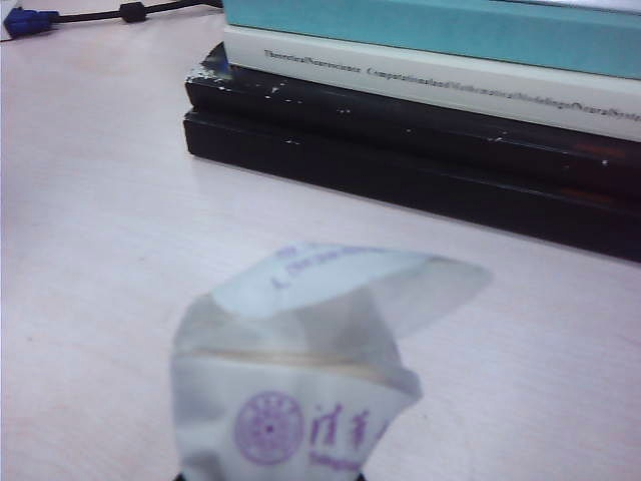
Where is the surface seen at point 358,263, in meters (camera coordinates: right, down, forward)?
(0.016, 0.012, 0.235)

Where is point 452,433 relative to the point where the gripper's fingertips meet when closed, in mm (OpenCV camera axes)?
(58, 39, 83)

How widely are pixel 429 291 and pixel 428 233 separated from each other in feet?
0.130

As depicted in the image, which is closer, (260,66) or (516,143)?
(516,143)

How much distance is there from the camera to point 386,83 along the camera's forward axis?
250 mm

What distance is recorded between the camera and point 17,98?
35.5 centimetres

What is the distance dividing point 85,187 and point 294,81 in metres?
0.144

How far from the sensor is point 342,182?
0.267 metres

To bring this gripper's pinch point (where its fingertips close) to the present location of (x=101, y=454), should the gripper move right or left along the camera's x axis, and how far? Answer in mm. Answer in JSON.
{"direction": "left", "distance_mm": 77}

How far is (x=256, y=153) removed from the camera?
0.905ft

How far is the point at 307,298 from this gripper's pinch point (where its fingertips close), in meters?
0.119

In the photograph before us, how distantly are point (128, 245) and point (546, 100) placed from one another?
0.229 meters

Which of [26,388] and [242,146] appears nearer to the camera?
[26,388]

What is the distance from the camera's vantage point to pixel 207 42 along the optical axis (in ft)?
1.359

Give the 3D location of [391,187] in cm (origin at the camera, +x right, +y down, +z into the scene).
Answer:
(3.7, -2.9, 25.7)

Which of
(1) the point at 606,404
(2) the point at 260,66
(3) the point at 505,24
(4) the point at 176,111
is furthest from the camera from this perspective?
(4) the point at 176,111

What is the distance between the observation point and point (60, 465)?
0.173 m

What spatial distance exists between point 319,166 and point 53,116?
0.214 metres

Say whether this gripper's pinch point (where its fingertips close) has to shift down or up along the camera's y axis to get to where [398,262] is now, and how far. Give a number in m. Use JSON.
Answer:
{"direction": "up", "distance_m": 0.025}

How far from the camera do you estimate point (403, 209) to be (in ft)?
0.865

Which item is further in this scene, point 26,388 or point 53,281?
point 53,281

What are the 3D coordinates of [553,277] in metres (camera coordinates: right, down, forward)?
(0.114, 0.019, 0.229)

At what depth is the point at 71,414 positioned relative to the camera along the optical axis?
0.611 ft

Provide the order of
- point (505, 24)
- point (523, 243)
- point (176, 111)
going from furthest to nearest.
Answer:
1. point (176, 111)
2. point (523, 243)
3. point (505, 24)

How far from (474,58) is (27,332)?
0.835 ft

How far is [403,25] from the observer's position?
0.235 meters

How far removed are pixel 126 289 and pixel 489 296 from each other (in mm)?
179
